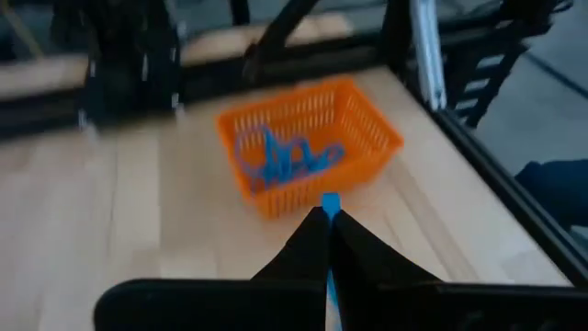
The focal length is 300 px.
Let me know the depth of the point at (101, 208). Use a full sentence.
The distance between the camera and the point at (101, 208) comes out to 285 millimeters.
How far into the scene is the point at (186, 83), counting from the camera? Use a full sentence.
The distance between the lens and the point at (186, 83) is 375 millimeters.
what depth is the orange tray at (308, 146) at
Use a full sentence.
From where the picture was taken, the orange tray at (308, 146) is about 320 millimeters away.
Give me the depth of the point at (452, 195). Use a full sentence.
Seen from the camera, the point at (452, 195) lies at a depth of 273 millimeters.
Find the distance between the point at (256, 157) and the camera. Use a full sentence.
The point at (256, 157) has a depth from the camera of 314 millimeters.
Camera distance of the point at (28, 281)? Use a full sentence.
The distance from the camera to the point at (28, 281) is 244 millimeters.
